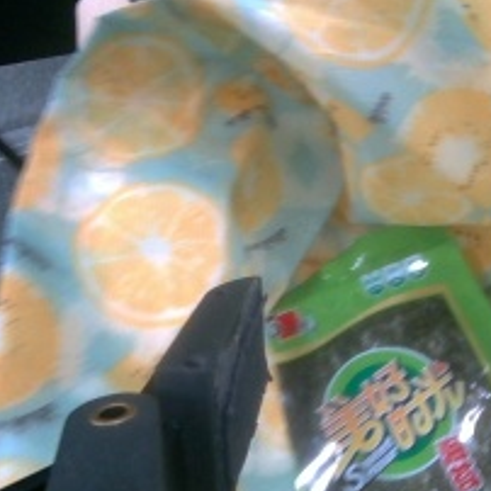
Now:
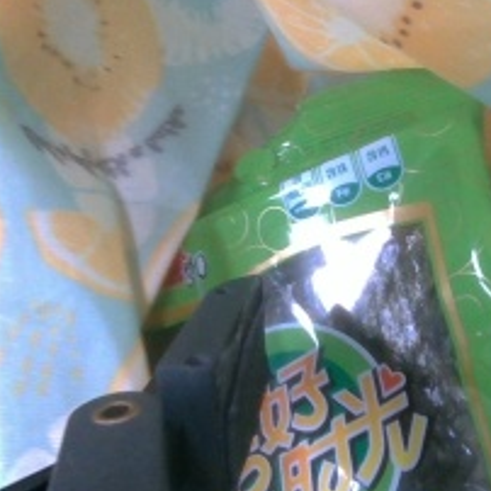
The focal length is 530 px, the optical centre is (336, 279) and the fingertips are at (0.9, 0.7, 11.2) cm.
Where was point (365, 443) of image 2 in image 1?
[435, 399]
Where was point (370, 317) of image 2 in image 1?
[419, 340]
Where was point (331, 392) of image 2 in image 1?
[410, 379]
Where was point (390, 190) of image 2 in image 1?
[422, 279]
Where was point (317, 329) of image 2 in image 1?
[392, 350]
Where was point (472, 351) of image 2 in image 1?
[483, 347]
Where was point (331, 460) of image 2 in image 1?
[418, 411]
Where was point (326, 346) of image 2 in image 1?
[400, 357]
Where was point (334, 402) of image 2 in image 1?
[412, 384]
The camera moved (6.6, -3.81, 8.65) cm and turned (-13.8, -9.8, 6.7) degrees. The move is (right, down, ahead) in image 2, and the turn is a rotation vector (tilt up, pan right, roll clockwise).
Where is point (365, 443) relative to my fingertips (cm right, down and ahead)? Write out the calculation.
In image 1: (435, 399)
Lens distortion: small
Without the rotation = (435, 399) rotated by (13.8, 9.8, -6.7) degrees = (536, 254)
Disparity in y = 254 - 443 = -189 px
Pixels from centre = 254 - 279 = -25 px
Depth = (focal length * move down - pixels from centre * move ahead) / disparity = (530 * (-3.81) - (-25) * 8.65) / (-189) = (-2019.3 - (-216.25)) / (-189) = -1803.05 / (-189) = 9.5 cm
Right of the camera = (x - centre x) * depth / focal length = (365 - 336) * 9.5 / 530 = 0.5 cm
Down from the camera = (y - centre y) * depth / focal length = (443 - 279) * 9.5 / 530 = 2.9 cm
From the fingertips = (right, down, depth) - fingertips = (0.5, 2.9, 9.5) - (0.9, 0.7, 11.2) = (-0.4, 2.2, -1.7) cm
Between the fingers? maybe
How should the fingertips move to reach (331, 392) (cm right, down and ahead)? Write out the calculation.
In image 1: (410, 379)
Lens distortion: small
Without the rotation = (410, 379) rotated by (13.8, 9.8, -6.7) degrees = (508, 237)
Disparity in x = 508 - 331 = 177 px
Pixels from centre = 508 - 336 = 172 px
Depth = (focal length * move right - pixels from centre * move ahead) / disparity = (530 * 6.6 - 172 * 8.65) / 177 = (3498 - 1487.8) / 177 = 2010.2 / 177 = 11.4 cm
Right of the camera = (x - centre x) * depth / focal length = (331 - 336) * 11.4 / 530 = -0.1 cm
Down from the camera = (y - centre y) * depth / focal length = (392 - 279) * 11.4 / 530 = 2.4 cm
From the fingertips = (right, down, depth) - fingertips = (-0.1, 2.4, 11.4) - (0.9, 0.7, 11.2) = (-1.0, 1.7, 0.2) cm
Between the fingers? maybe
